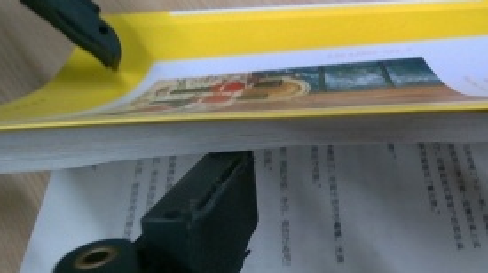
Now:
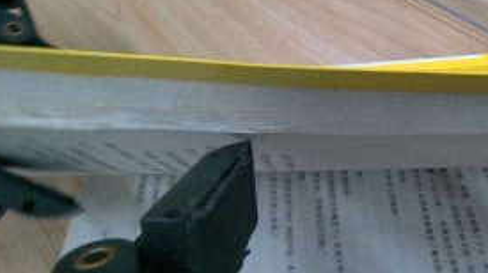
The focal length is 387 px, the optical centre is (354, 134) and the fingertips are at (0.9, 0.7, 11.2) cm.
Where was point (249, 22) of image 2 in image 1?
out of view
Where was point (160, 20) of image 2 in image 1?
out of view
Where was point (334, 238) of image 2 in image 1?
[329, 172]
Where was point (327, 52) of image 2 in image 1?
out of view
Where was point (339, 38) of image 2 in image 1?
out of view
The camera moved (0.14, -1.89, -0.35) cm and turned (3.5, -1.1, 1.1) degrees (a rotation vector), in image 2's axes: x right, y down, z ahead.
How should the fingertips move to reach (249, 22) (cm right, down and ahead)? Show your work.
In image 1: out of view, so can't triangulate
Depth by eye ≈ 24.2 cm
Right of the camera = (x - centre x) · depth / focal length = (249 - 354) · 24.2 / 387 = -6.6 cm
Down from the camera = (y - centre y) · depth / focal length = (22 - 134) · 24.2 / 387 = -7.0 cm
From the fingertips = (right, down, depth) - fingertips = (-6.6, -7.0, 24.2) - (0.9, 0.7, 11.2) = (-7.5, -7.7, 13.0) cm
If I closed now, would that point be between the fingertips? no
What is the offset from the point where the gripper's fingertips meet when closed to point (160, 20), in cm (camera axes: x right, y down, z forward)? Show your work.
In image 1: out of view, so can't triangulate
Depth by eye ≈ 24.3 cm
Right of the camera = (x - centre x) · depth / focal length = (160 - 354) · 24.3 / 387 = -12.2 cm
Down from the camera = (y - centre y) · depth / focal length = (20 - 134) · 24.3 / 387 = -7.2 cm
From the fingertips = (right, down, depth) - fingertips = (-12.2, -7.2, 24.3) - (0.9, 0.7, 11.2) = (-13.1, -7.9, 13.1) cm
If I closed now, would that point be between the fingertips? no
